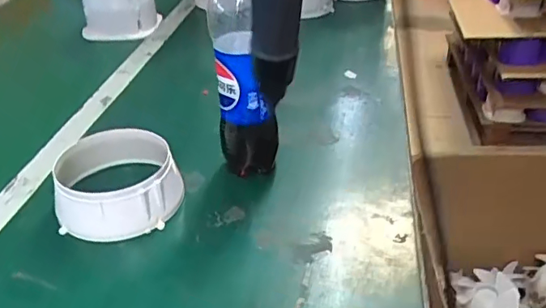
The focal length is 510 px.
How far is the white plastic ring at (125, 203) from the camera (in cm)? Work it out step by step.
Endpoints: (53, 183), (184, 183)
Physical span: about 13.6 cm
Span in the image = 184 - 53 = 131 px
Depth = focal length * physical span / span in the image = 510 * 13.6 / 131 = 52.9 cm
